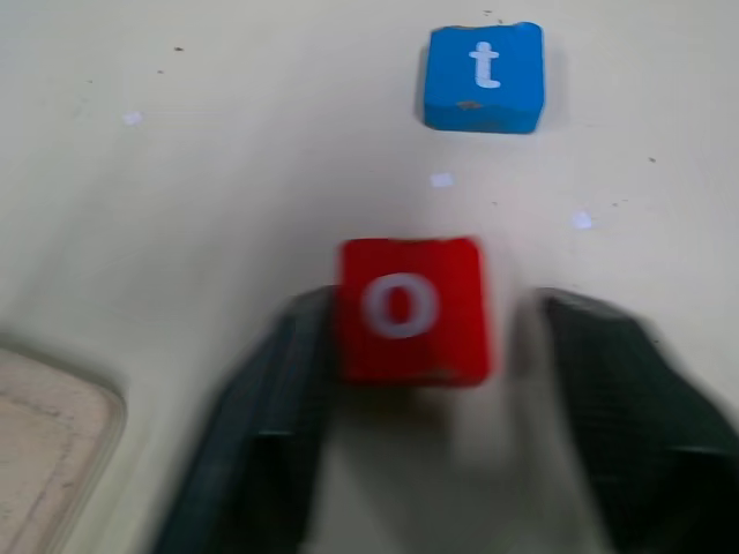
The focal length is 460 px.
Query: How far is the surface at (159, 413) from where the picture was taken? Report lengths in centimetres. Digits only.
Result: 9.5
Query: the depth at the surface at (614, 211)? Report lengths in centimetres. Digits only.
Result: 11.1
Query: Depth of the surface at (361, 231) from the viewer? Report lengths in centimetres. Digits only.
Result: 11.1
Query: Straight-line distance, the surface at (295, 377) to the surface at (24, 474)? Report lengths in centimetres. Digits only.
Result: 6.3
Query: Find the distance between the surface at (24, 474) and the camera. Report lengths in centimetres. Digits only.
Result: 8.8
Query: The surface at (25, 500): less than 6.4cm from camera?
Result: no
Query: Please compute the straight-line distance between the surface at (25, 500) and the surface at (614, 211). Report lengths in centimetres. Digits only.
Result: 14.2
